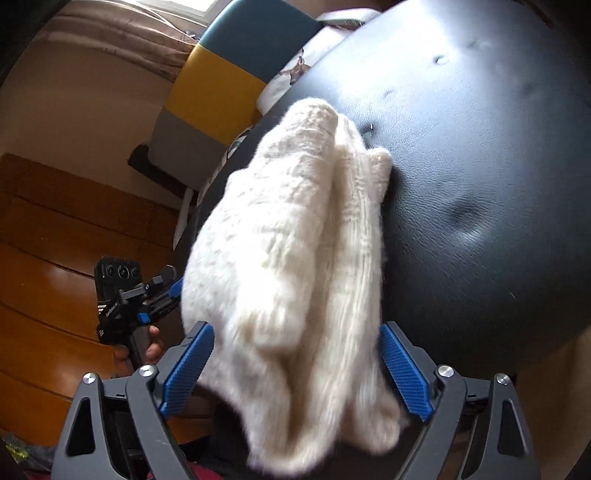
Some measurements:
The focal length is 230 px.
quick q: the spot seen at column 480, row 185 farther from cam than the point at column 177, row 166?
No
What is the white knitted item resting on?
It is resting on a black, leather-like padded seat.
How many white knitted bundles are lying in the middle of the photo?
One
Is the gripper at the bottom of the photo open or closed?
Open
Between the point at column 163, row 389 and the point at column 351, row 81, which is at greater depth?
point at column 351, row 81
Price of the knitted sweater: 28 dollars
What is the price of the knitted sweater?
28 dollars
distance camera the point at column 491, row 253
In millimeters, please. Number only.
90
